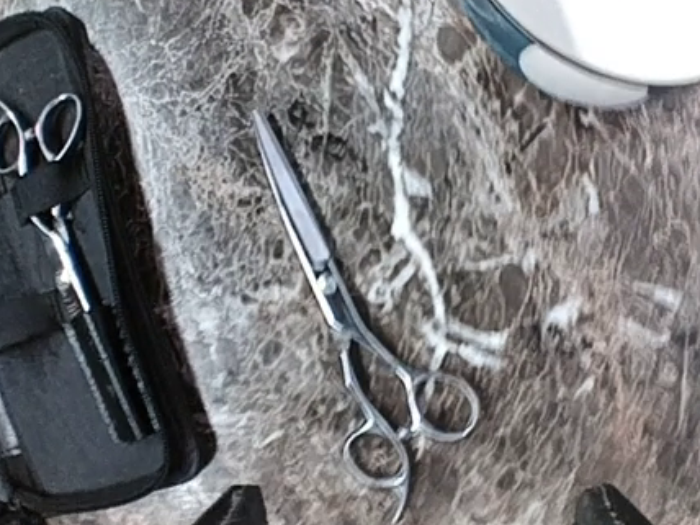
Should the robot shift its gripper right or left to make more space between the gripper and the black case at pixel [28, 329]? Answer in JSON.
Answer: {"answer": "right"}
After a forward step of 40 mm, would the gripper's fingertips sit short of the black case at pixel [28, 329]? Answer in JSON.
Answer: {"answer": true}
